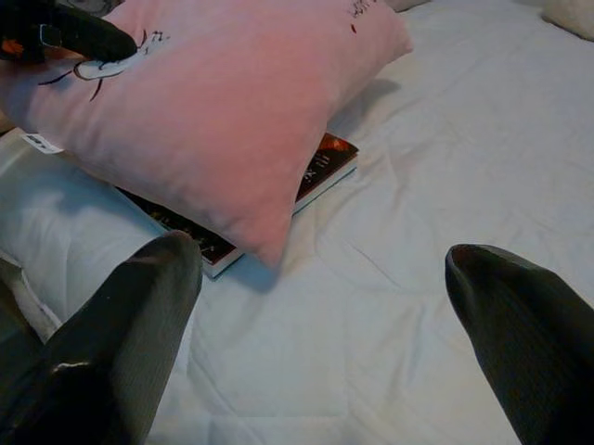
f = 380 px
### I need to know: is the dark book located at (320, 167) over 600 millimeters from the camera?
No.

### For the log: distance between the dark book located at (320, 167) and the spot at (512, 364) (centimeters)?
31.5 centimeters.

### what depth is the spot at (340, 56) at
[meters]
0.343 meters.

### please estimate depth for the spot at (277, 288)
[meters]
0.296 meters.

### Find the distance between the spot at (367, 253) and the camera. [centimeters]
32.7 centimeters.

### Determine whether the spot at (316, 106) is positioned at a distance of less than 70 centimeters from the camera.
Yes.

